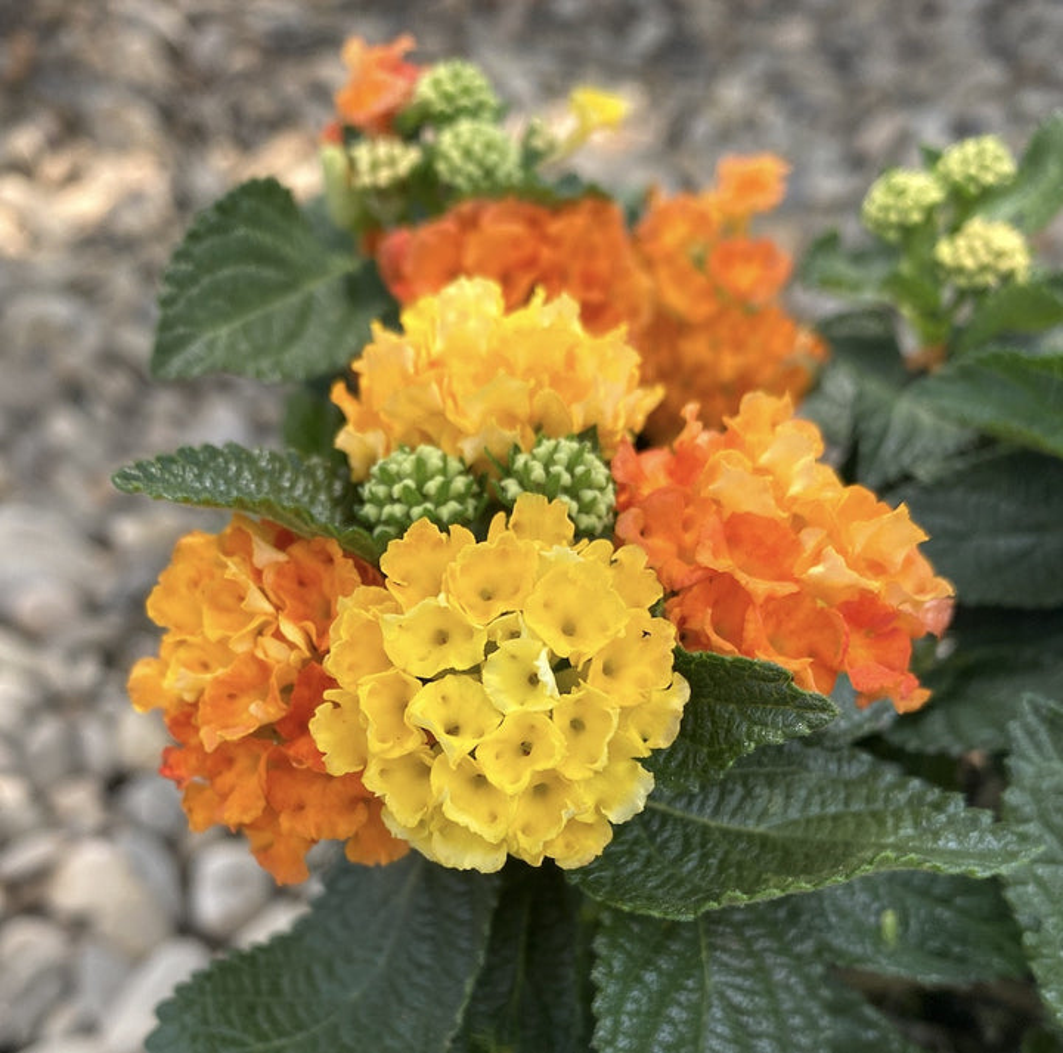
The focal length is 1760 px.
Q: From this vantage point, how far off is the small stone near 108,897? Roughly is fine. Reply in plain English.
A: Roughly 0.31 m.
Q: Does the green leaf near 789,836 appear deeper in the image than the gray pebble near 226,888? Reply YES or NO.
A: NO.
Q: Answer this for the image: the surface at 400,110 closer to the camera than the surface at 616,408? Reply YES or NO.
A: NO.
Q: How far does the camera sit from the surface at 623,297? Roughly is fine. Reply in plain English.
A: Maybe 0.25 m.
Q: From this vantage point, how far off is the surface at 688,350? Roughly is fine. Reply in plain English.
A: Approximately 0.27 m.
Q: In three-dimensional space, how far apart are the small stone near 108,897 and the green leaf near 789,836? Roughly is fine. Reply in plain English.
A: 0.15 m or so.
